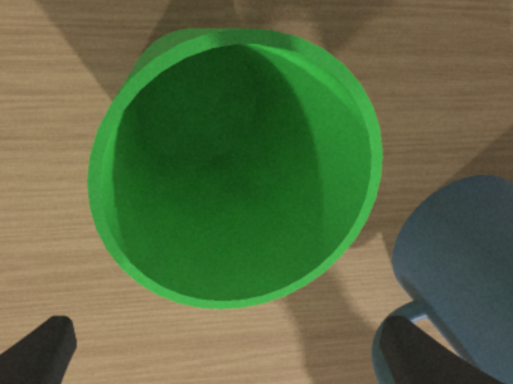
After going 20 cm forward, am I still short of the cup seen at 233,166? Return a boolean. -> false
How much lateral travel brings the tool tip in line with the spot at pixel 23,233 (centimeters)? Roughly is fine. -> About 9 cm left, I think.
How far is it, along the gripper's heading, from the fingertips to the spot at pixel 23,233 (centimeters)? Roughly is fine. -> 9 cm more.
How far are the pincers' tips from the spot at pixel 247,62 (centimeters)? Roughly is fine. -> It measures 11 cm.
